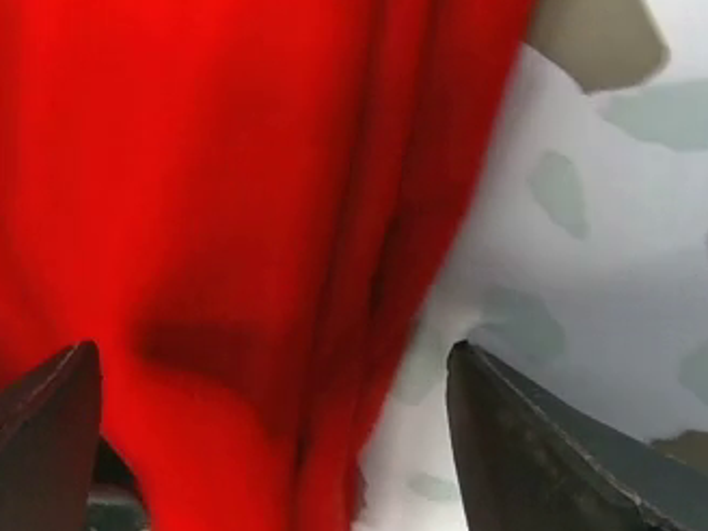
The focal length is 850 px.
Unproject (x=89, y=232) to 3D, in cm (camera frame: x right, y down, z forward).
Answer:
(-5.2, -0.7, 16.2)

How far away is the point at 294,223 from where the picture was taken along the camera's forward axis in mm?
132

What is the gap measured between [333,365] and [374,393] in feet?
0.05

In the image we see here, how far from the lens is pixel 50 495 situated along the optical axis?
113mm

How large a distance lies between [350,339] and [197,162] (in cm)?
3.9

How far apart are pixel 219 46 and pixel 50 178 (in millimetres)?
58

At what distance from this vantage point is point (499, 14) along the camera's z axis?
0.375 feet

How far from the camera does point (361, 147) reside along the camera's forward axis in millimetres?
125

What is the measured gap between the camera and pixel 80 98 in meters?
0.15

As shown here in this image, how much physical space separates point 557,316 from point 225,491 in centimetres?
7.2

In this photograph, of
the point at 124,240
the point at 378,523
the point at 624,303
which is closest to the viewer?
the point at 624,303

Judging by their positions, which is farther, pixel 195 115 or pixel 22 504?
pixel 195 115

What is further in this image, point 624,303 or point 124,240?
point 124,240

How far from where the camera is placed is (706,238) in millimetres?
121

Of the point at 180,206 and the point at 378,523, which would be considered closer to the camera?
the point at 180,206

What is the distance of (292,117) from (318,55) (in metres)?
0.01

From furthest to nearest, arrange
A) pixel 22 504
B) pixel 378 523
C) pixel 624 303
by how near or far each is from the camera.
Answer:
1. pixel 378 523
2. pixel 624 303
3. pixel 22 504

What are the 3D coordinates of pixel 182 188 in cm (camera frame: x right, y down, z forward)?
(-2.9, -1.3, 14.1)

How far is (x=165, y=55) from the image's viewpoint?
13.3cm

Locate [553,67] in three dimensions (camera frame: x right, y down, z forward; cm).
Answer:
(2.8, -2.8, 12.2)

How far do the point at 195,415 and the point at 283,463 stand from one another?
20mm

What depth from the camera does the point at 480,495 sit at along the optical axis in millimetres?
133

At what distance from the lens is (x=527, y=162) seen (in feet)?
0.43
